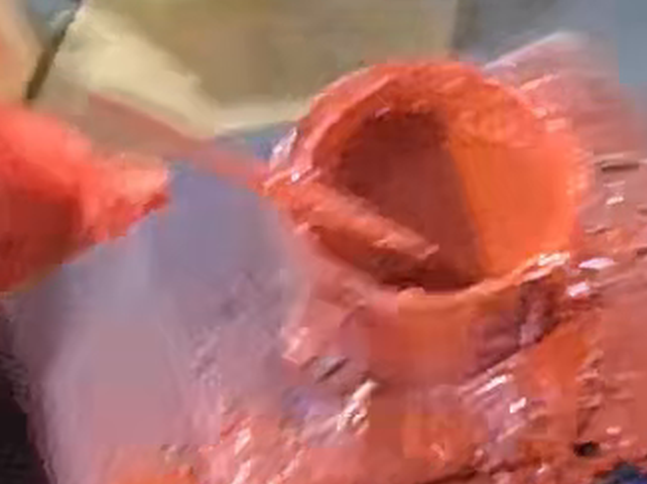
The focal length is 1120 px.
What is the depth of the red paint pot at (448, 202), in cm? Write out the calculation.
Opposite edges: (428, 60), (428, 385)
Real span: about 16.0 cm
Span in the image = 385 - 60 = 325 px
Distance = focal length * real span / span in the image = 1120 * 16.0 / 325 = 55.1 cm
